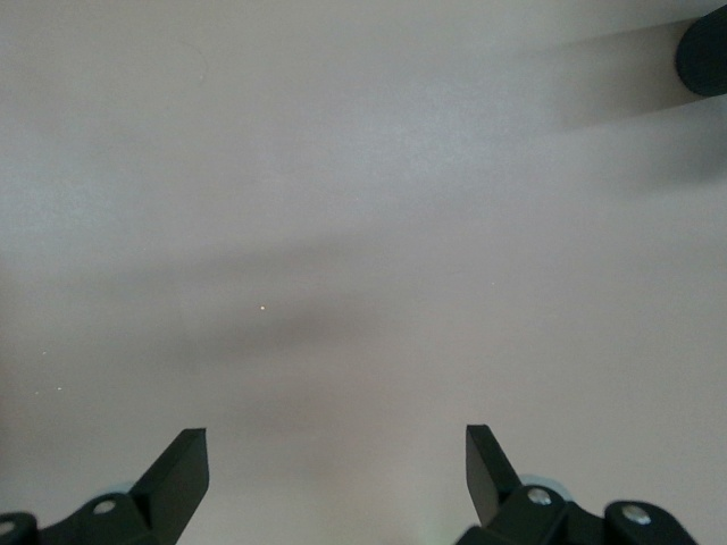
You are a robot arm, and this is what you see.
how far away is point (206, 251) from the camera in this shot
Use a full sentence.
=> Measured from the camera, point (206, 251) is 57.9 centimeters away.
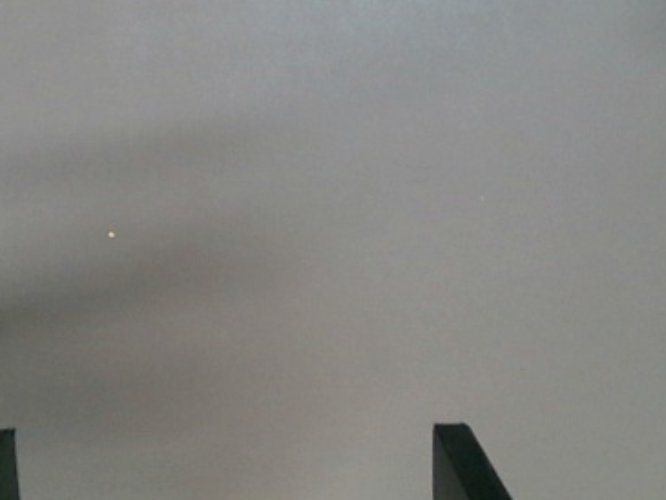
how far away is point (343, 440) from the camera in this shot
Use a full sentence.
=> Measured from the camera, point (343, 440) is 65.2 centimeters away.
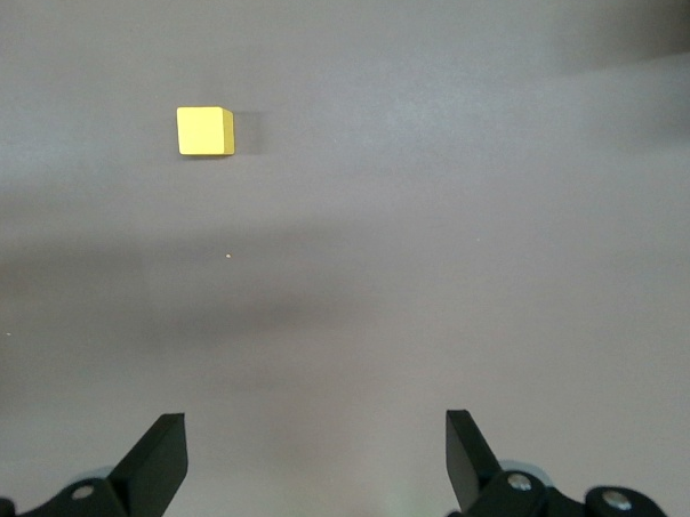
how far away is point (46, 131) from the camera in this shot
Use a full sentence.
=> Measured from the camera, point (46, 131) is 52.4 centimeters away.
